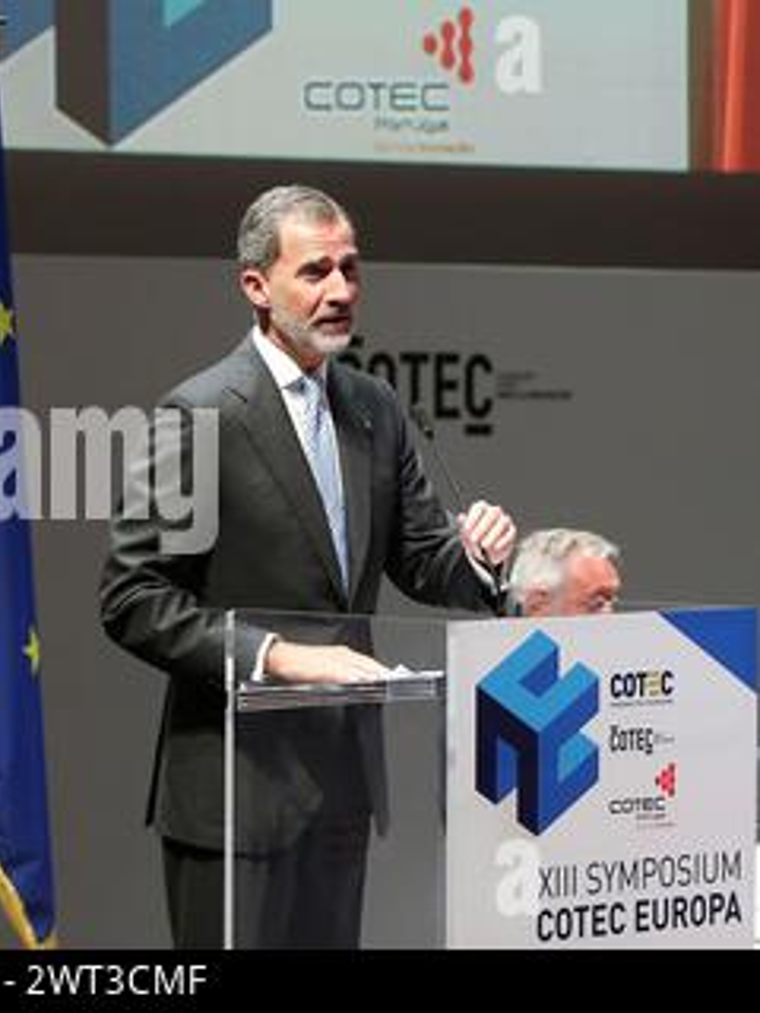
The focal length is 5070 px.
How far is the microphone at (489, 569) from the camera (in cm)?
805.4
